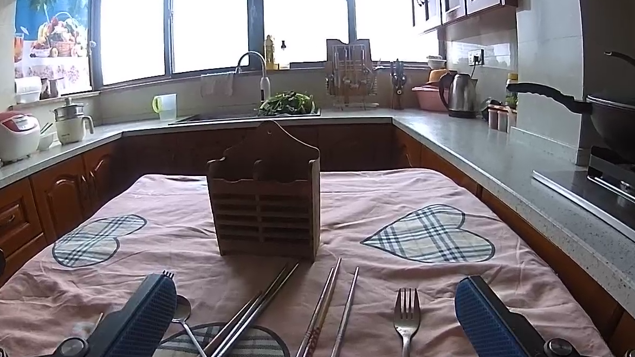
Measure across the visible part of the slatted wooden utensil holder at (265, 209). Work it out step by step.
Actual size ≈ 19.1 cm
Opposite edges: (263, 122), (263, 255)
Apparent size = 255 - 122 = 133 px
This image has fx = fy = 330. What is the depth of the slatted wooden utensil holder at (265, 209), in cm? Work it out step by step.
Distance from the camera = focal length × actual size / apparent size = 330 × 19.1 / 133 = 47.4 cm
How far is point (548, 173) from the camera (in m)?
0.558
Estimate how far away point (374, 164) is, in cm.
159.6
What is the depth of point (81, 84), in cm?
199.7
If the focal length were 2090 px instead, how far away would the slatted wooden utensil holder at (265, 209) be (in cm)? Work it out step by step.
Distance from the camera = focal length × actual size / apparent size = 2090 × 19.1 / 133 = 300.1 cm
